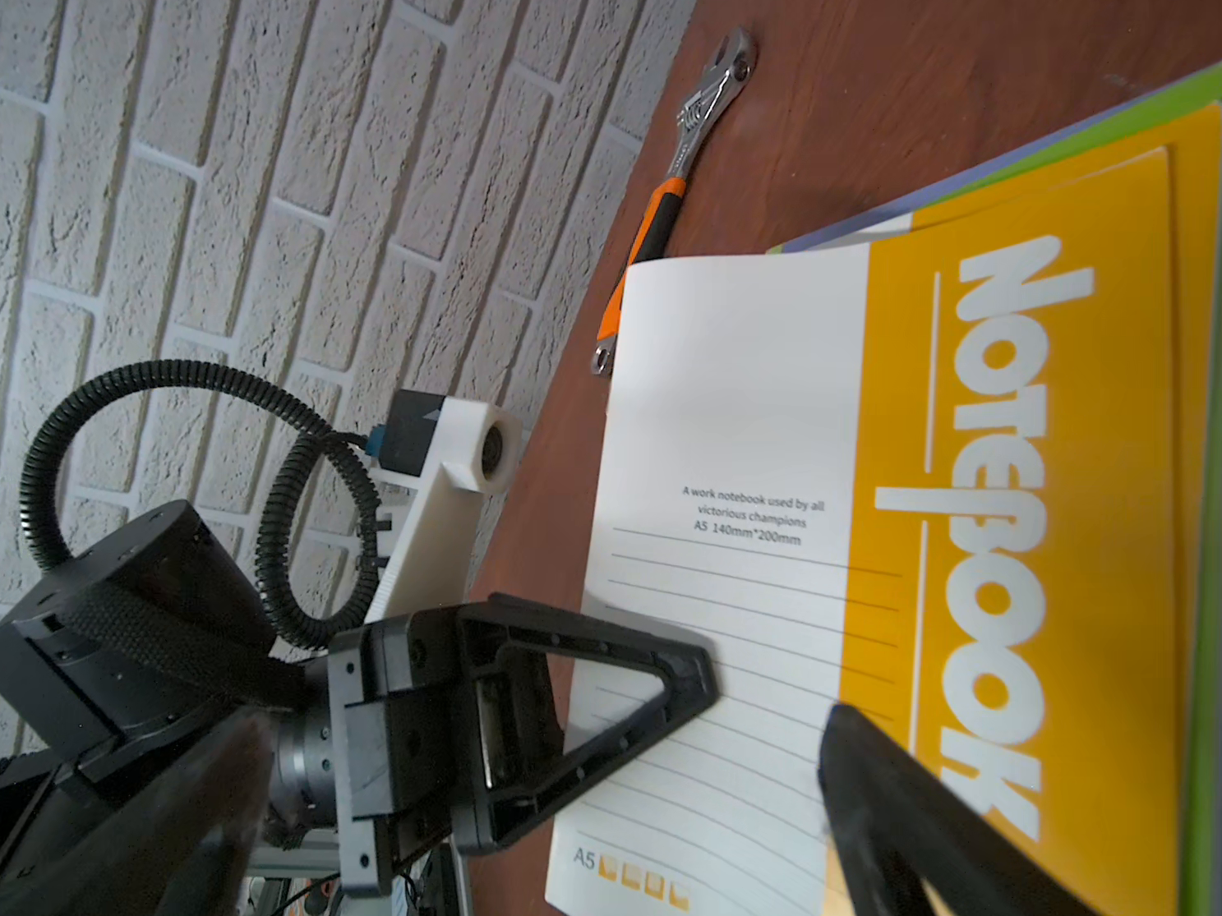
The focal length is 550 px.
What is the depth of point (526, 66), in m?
0.449
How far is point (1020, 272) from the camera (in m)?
0.144
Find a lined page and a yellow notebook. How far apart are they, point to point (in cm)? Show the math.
Lined page: pixel (698, 840), depth ≈ 17.2 cm
Yellow notebook: pixel (889, 487), depth ≈ 16.0 cm
Difference across the image ≈ 11.6 cm
Depth difference = 17.2 - 16.0 = 1.2 cm
Distance = sqrt(difference across the image^2 + depth difference^2) = sqrt(11.6^2 + 1.2^2) = 11.7 cm
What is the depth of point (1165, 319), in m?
0.117
